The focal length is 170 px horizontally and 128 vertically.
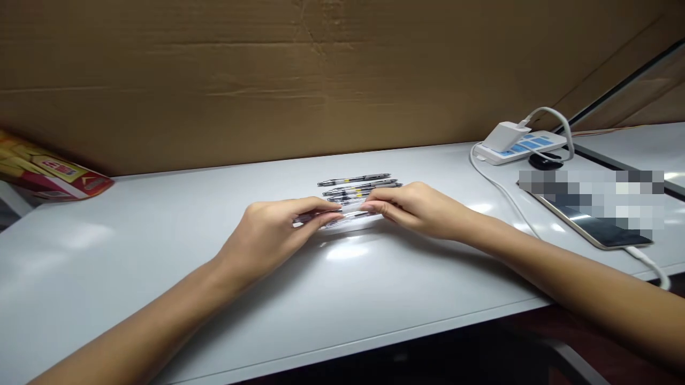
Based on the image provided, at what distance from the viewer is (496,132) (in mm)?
339

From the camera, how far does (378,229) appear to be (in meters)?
0.25

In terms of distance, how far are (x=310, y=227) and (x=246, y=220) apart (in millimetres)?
61

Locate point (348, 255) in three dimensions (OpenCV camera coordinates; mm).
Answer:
(-3, 108, 218)

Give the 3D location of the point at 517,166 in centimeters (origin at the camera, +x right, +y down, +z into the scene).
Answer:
(35.3, -7.3, 35.8)

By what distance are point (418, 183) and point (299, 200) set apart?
0.427ft

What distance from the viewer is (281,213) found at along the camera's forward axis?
14.5 cm

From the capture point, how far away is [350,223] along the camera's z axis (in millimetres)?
252

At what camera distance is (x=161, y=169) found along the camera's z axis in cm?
33.1

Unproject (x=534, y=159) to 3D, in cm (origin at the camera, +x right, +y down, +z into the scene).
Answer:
(38.6, -9.3, 35.4)

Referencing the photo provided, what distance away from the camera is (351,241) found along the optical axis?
22.9cm

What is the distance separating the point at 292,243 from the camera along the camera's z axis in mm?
162

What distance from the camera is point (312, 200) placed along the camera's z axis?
170mm

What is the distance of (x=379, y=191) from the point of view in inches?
7.73
